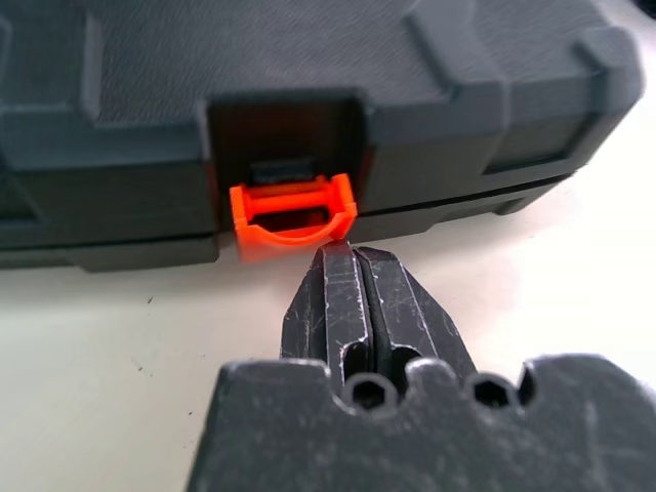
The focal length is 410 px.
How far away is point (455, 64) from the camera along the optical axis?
9.4 cm

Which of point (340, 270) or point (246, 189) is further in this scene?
point (246, 189)

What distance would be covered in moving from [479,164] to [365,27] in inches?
1.77

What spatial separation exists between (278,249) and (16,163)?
55 mm

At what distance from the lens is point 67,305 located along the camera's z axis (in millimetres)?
118

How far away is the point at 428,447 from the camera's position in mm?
42

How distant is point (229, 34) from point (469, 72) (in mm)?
55

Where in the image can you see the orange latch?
(292,214)

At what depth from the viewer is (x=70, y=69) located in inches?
3.11

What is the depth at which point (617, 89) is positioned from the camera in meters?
0.107

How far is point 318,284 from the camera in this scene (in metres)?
0.076

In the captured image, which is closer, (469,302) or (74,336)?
(74,336)

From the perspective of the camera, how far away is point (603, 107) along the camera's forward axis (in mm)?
106

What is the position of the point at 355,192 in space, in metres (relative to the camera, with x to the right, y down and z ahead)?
(0.008, -0.013, 0.106)

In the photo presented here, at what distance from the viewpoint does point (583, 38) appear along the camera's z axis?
11.2 centimetres

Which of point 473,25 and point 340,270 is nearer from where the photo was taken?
point 340,270

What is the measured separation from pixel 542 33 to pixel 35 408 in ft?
0.554

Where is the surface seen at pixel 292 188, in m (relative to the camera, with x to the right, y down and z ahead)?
(-0.008, -0.014, 0.102)
